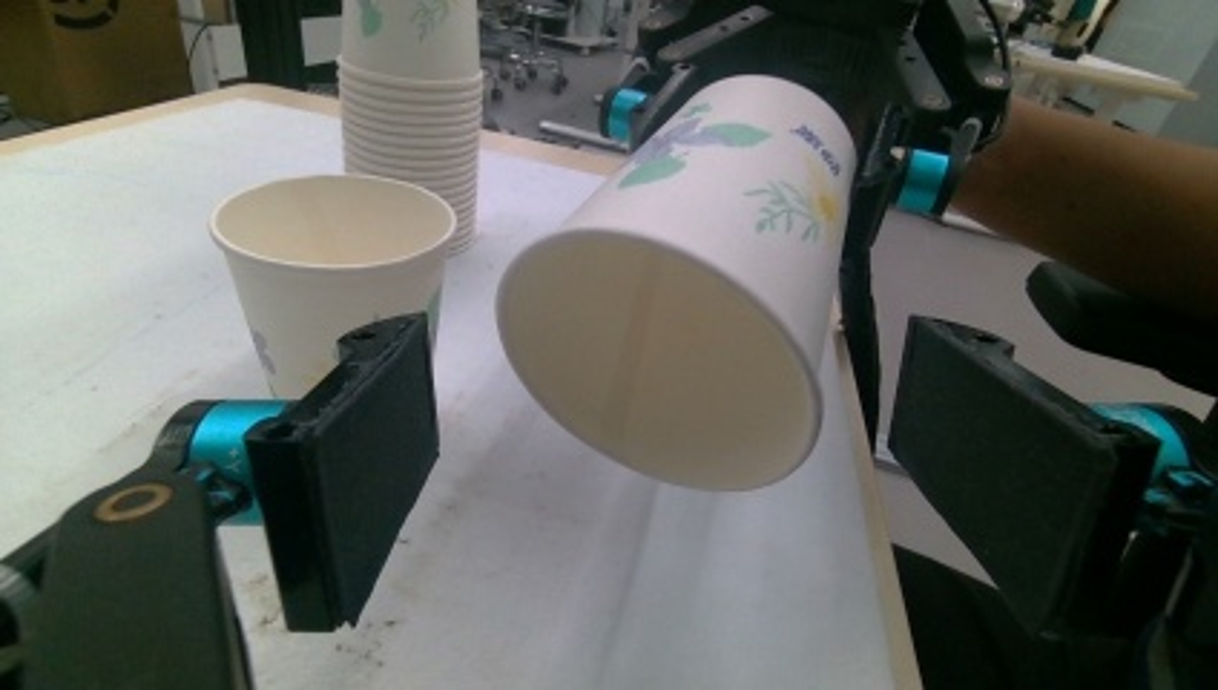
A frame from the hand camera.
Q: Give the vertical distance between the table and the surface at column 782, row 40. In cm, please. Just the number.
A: 14.5
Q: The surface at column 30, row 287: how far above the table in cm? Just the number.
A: 0.0
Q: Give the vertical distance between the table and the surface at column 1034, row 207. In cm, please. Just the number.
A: 8.5
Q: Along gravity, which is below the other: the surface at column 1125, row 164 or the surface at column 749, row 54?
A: surface at column 1125, row 164
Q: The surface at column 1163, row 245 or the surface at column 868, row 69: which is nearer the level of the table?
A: surface at column 1163, row 245
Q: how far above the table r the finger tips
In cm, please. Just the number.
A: 10.2
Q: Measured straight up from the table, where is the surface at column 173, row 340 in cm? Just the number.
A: 0.0
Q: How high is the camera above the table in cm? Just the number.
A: 17.0
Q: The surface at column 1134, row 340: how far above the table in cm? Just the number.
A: 3.1
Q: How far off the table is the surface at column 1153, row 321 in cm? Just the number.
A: 4.2
